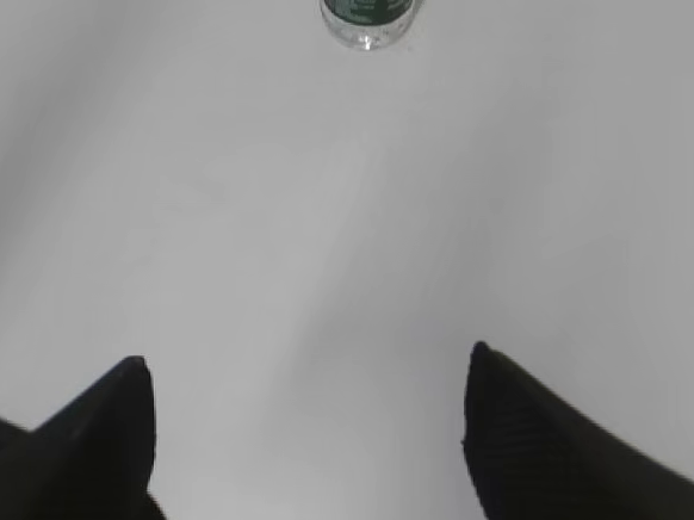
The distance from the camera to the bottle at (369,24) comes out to 367mm.
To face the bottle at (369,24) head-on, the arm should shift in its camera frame up.
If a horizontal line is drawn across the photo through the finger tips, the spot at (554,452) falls below it.
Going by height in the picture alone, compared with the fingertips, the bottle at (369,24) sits higher.
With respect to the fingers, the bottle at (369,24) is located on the right.
